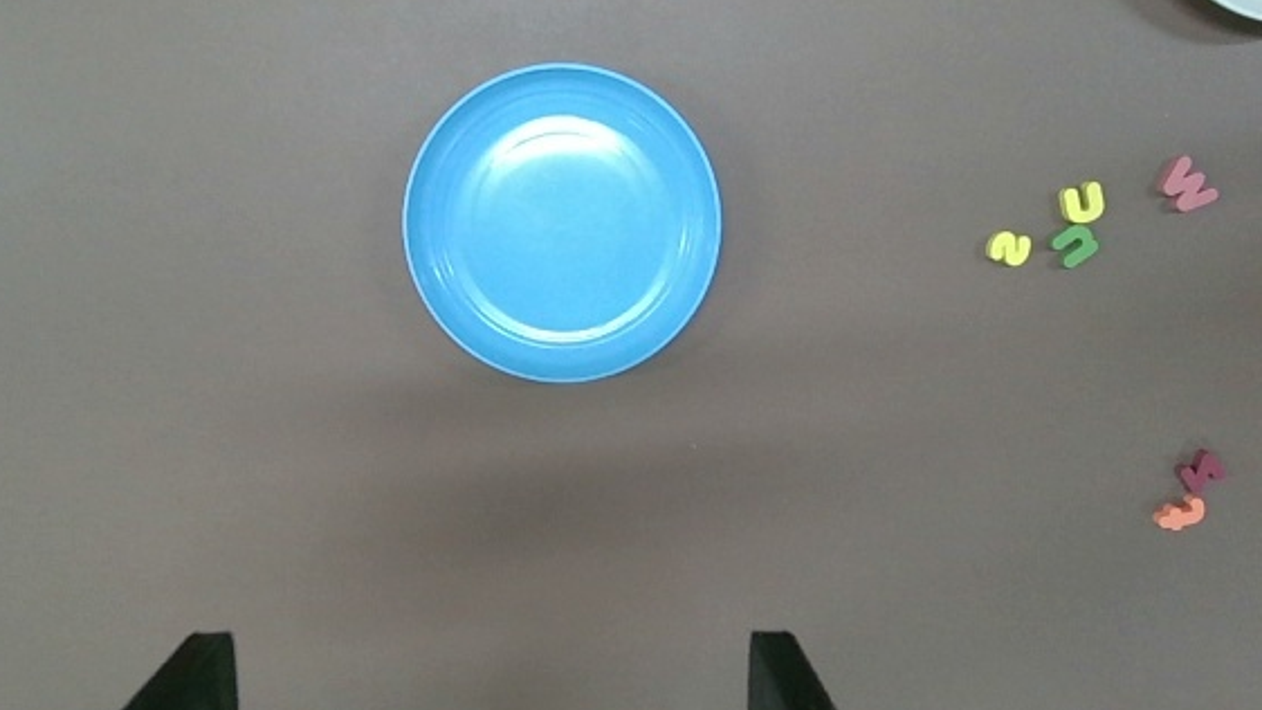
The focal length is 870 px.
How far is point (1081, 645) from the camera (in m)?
0.607
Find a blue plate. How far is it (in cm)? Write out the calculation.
Pixel: (560, 201)
Opposite edges: (403, 223), (719, 223)
Size in pixels = 719 − 403 = 316 px
Physical size ≈ 19.7 cm
Depth = focal length × physical size ÷ size in pixels = 870 × 19.7 ÷ 316 = 54.2 cm
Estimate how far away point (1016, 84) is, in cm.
54.4
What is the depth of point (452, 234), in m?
0.558
